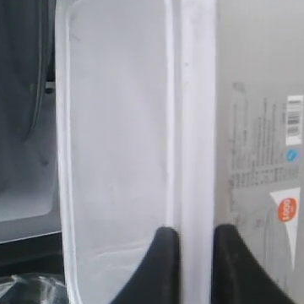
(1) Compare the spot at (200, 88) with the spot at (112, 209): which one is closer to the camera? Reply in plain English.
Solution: Should be the spot at (200, 88).
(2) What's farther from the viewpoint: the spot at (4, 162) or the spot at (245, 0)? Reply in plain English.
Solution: The spot at (4, 162) is further.
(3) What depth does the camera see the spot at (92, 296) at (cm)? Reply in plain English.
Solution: The depth is 21.3 centimetres.
